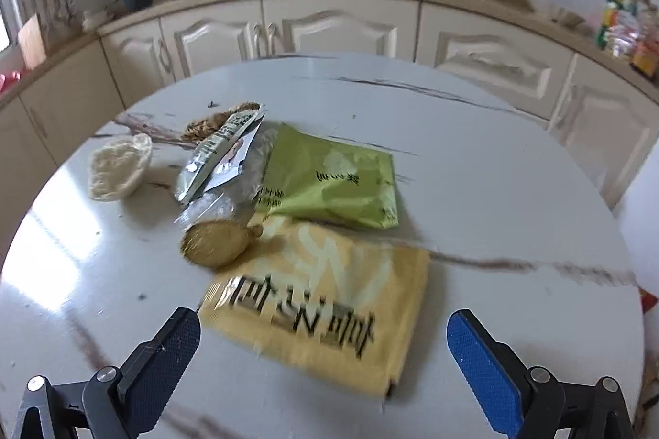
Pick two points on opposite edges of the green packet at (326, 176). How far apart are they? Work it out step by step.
Actual size ≈ 8.1 cm
Edges: (262, 169), (395, 184)
Apparent size = √((395 − 262)² + (184 − 169)²) = 134 px
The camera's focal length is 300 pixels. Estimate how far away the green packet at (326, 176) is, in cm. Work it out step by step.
Distance from the camera = focal length × actual size / apparent size = 300 × 8.1 / 134 = 18.1 cm
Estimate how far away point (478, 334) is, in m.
0.08
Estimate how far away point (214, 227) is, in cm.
14.1
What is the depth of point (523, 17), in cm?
41.1
